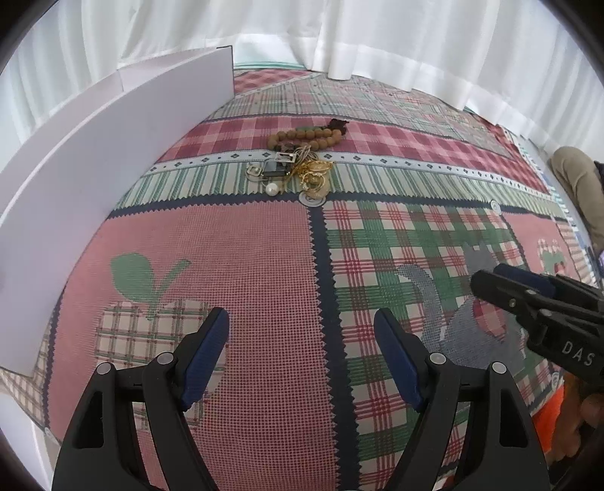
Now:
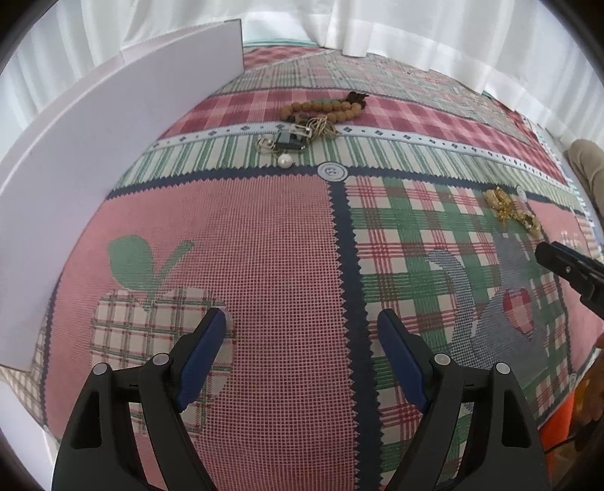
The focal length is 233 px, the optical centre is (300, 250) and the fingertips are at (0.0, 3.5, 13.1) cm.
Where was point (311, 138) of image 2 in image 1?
[295, 165]
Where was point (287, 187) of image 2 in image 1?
[272, 212]
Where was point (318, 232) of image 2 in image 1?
[298, 252]
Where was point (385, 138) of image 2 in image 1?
[362, 163]
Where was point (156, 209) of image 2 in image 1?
[155, 230]
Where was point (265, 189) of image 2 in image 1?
[253, 214]
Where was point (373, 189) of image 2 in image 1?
[349, 212]
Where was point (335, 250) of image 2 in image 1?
[313, 267]
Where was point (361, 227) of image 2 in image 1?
[336, 247]
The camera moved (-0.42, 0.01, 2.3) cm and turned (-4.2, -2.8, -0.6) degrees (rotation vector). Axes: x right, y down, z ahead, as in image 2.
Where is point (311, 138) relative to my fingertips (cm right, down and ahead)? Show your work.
Same point in image 1: (295, 165)
Lens distortion: small
Corrected for the turn = (295, 165) rotated by (4.2, 2.8, 0.6) degrees = (307, 145)
Shift in y = 145 − 138 = 7 px, too small to triangulate
Depth by eye ≈ 18.6 cm
Right of the camera ≈ 1.0 cm
Down from the camera ≈ -9.7 cm
Offset = (right, down, depth) − fingertips = (1.0, -9.7, 18.6) − (0.0, 3.5, 13.1) = (1.0, -13.2, 5.5) cm
Between the fingers? no
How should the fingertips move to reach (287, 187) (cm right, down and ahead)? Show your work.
Same point in image 1: (272, 212)
Lens distortion: small
Corrected for the turn = (272, 212) rotated by (4.2, 2.8, 0.6) degrees = (284, 194)
Shift in y = 194 − 187 = 7 px, too small to triangulate
Depth by eye ≈ 16.3 cm
Right of the camera = (x − centre x) × depth / focal length = (287 − 300) × 16.3 / 233 = -0.9 cm
Down from the camera = (y − centre y) × depth / focal length = (187 − 250) × 16.3 / 233 = -4.4 cm
Offset = (right, down, depth) − fingertips = (-0.9, -4.4, 16.3) − (0.0, 3.5, 13.1) = (-0.9, -7.9, 3.2) cm
Between the fingers? no
